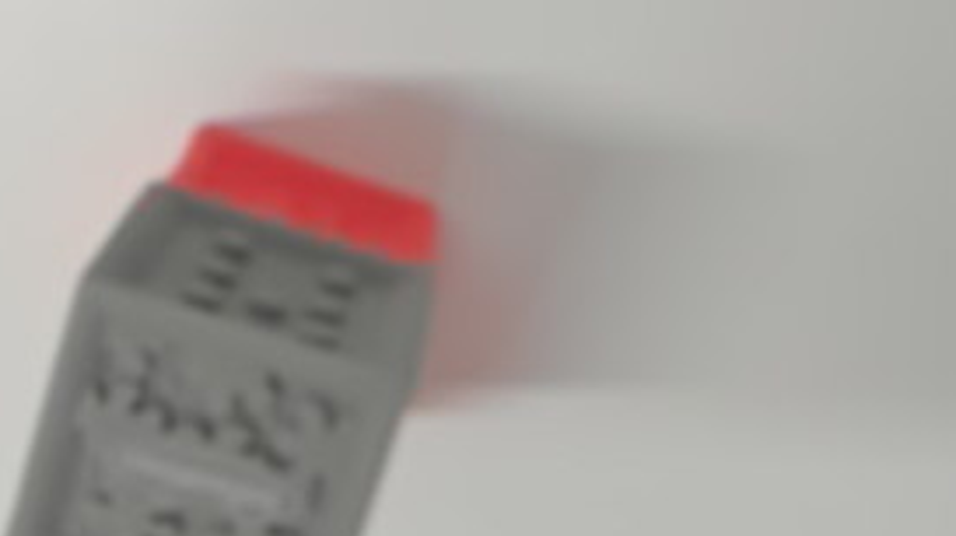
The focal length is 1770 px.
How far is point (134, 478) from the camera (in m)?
0.289
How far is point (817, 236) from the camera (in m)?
0.388
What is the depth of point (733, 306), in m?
0.393
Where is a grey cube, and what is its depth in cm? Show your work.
Pixel: (243, 355)
Endpoints: (56, 365), (383, 467)
Size in the image = sqrt((383 - 56)^2 + (467 - 365)^2) = 343 px
Physical size: about 5.5 cm
Distance = focal length * physical size / size in the image = 1770 * 5.5 / 343 = 28.4 cm
